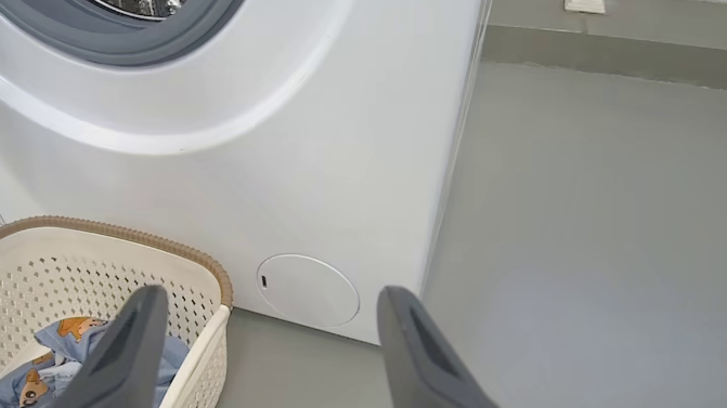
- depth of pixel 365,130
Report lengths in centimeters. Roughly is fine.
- 38 cm.
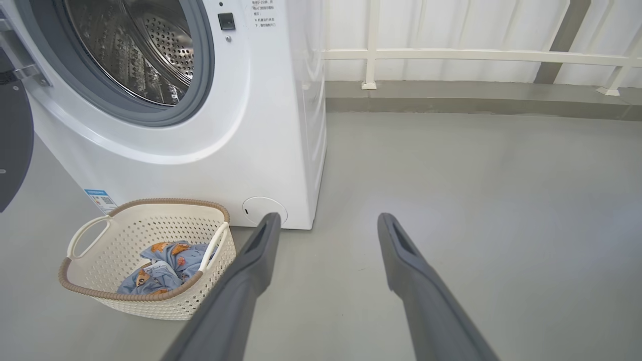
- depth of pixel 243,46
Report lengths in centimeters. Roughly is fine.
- 35 cm.
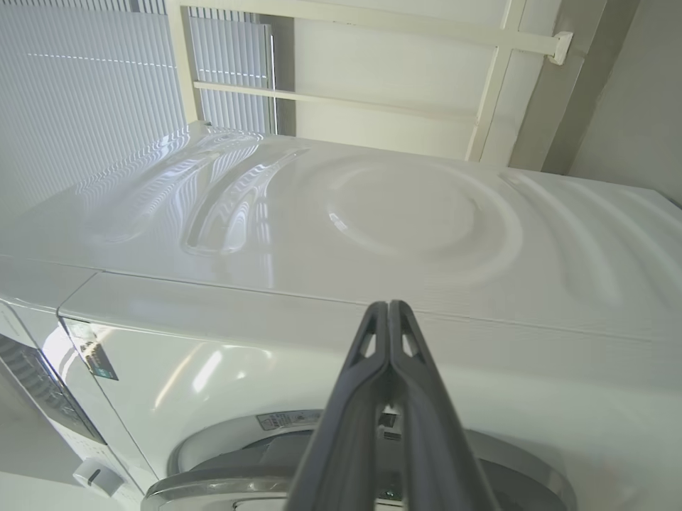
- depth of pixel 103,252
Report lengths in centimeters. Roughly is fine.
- 33 cm.
